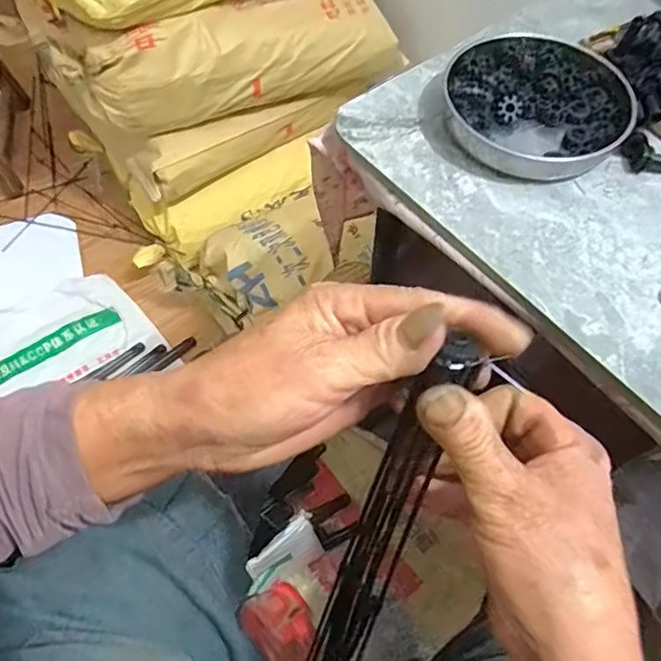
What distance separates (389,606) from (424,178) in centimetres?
82.4

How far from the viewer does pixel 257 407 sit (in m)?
0.218

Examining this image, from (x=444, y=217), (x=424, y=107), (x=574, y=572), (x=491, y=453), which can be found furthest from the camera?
(x=424, y=107)

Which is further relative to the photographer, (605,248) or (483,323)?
(605,248)

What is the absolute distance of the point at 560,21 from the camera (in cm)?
53.1

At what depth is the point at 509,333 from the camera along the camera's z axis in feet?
0.711

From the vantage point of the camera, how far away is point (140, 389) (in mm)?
239

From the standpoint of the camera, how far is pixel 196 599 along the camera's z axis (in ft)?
1.477

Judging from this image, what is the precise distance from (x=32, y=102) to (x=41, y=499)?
1840mm

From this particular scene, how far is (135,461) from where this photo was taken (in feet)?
0.805

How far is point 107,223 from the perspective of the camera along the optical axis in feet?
4.708

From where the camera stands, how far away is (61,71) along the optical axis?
987 millimetres

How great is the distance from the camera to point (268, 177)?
4.331 feet

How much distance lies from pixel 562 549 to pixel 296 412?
4.21 inches

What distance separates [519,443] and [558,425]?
0.018m

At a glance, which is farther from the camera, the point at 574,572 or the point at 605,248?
the point at 605,248

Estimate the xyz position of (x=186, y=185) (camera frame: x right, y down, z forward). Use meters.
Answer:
(-0.299, -0.303, 1.185)

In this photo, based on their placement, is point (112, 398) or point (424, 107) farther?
point (424, 107)

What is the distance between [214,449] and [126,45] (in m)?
0.942

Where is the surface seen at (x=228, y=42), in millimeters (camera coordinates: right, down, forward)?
(-186, -524, 1037)

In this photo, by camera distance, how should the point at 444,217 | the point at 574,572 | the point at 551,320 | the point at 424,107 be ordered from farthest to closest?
the point at 424,107
the point at 444,217
the point at 551,320
the point at 574,572

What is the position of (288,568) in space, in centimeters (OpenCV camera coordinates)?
(-7.5, 42.8, 102.5)

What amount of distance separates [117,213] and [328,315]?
4.526 ft
